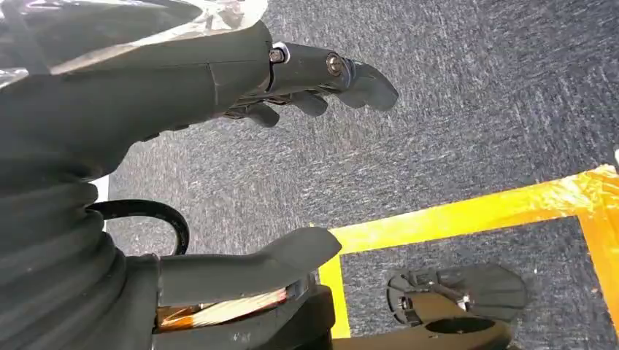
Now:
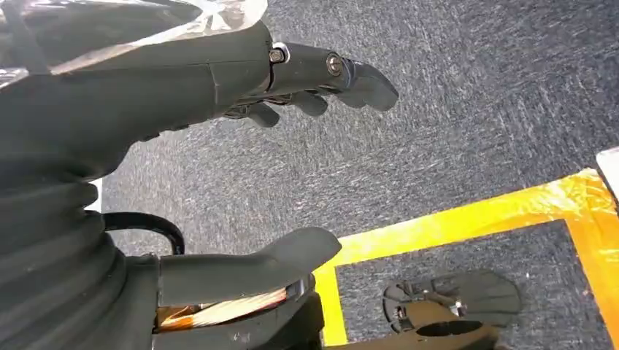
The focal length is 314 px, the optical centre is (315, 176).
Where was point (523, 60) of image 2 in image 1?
[544, 50]
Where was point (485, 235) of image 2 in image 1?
[494, 229]
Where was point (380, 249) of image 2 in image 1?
[386, 238]
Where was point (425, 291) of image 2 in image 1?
[431, 282]
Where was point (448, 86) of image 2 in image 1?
[463, 75]
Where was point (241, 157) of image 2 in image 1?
[248, 141]
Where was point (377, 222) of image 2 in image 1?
[383, 212]
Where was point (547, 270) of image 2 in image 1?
[556, 266]
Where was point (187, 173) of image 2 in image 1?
[194, 157]
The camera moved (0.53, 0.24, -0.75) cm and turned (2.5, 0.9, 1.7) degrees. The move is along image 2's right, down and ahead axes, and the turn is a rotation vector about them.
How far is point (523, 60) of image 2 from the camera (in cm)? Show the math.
In image 1: (544, 50)
Lens distortion: small
With the camera's turn undone = (544, 50) rotated by (-2.5, -0.9, -1.7) degrees = (529, 60)
Disparity in x = 529 - 523 = 6 px, too small to triangulate
Estimated depth ≈ 53.7 cm
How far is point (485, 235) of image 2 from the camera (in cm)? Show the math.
In image 1: (494, 229)
Lens distortion: small
With the camera's turn undone = (494, 229) rotated by (-2.5, -0.9, -1.7) degrees = (491, 237)
Disparity in x = 491 - 485 = 6 px, too small to triangulate
Estimated depth ≈ 53.2 cm
